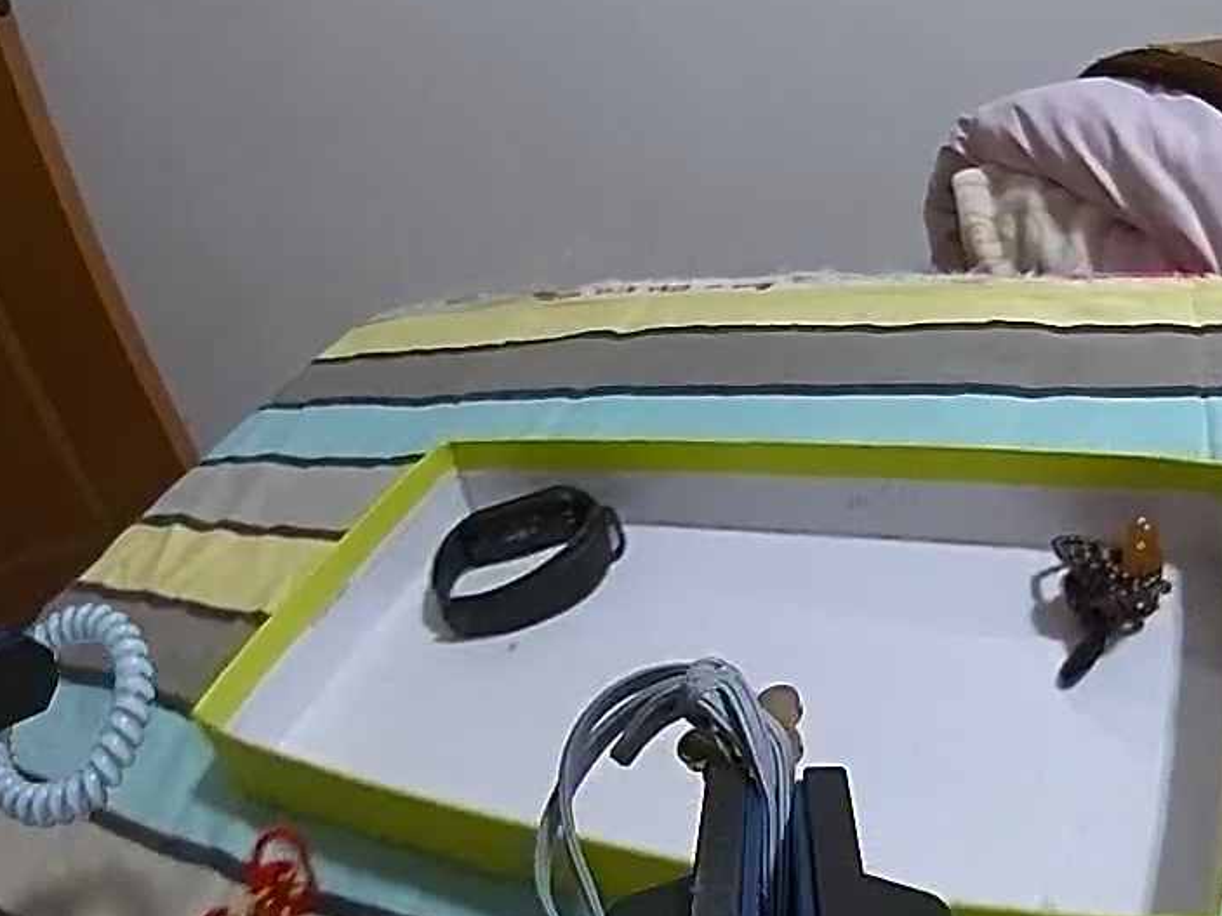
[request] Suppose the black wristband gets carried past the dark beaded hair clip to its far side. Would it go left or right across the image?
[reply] right
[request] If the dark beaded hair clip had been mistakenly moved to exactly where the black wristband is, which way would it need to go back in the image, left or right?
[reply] right
